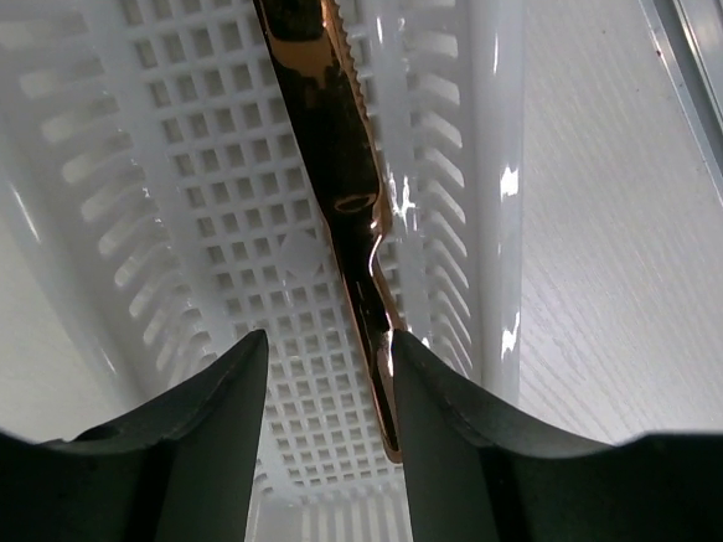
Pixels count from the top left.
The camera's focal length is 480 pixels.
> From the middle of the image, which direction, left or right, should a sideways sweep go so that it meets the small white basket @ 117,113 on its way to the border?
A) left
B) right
A
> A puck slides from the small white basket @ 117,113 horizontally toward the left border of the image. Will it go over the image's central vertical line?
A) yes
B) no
B
